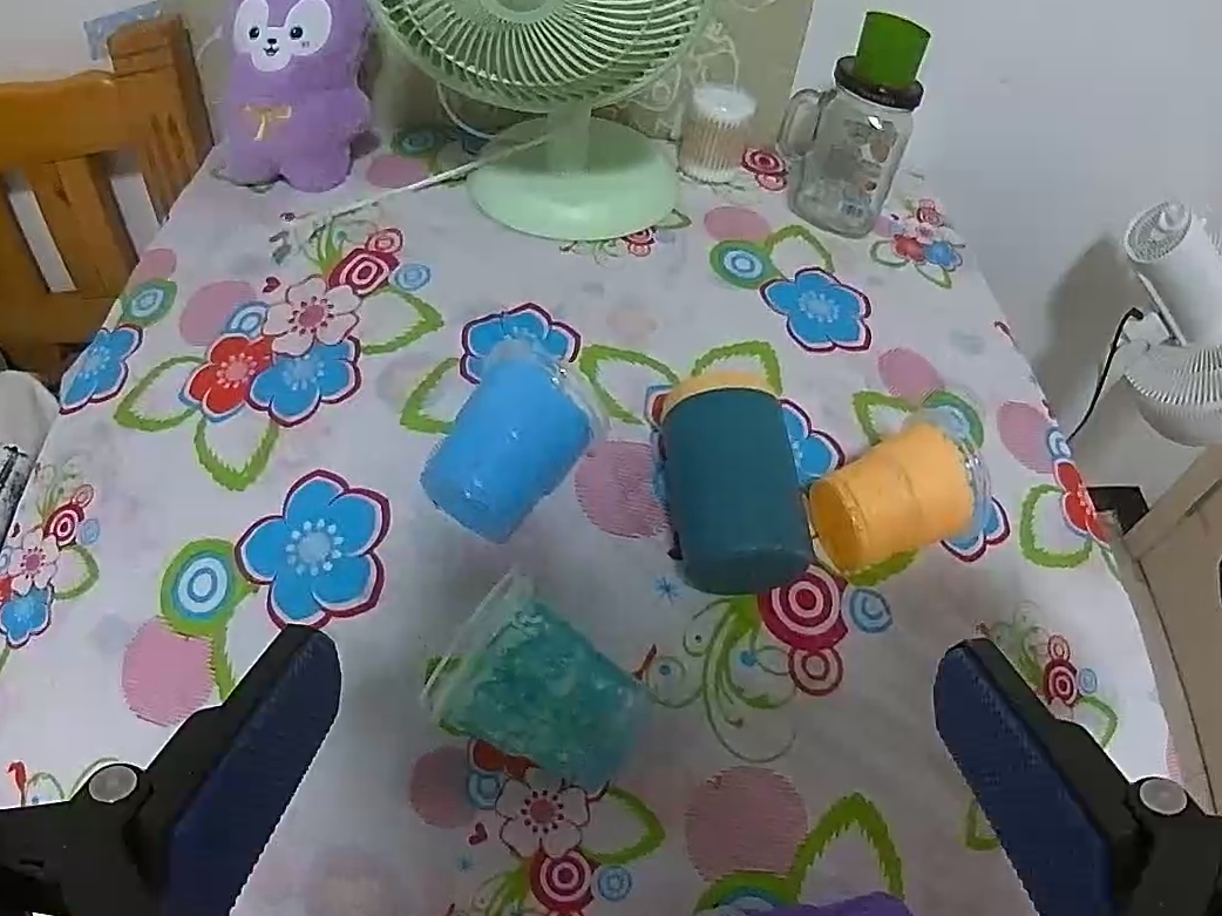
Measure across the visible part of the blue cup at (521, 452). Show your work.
Real span ≈ 6.1 cm
Endpoints: (465, 405), (559, 484)
Span in pixels = sqrt((559 - 465)^2 + (484 - 405)^2) = 123 px
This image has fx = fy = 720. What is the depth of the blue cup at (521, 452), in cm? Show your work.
Distance from the camera = focal length * real span / span in pixels = 720 * 6.1 / 123 = 35.7 cm
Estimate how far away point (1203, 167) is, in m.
0.659
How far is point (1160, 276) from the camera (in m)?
0.603
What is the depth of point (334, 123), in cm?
50.9
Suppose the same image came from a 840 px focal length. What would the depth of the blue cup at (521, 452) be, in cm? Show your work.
Distance from the camera = focal length * real span / span in pixels = 840 * 6.1 / 123 = 41.7 cm
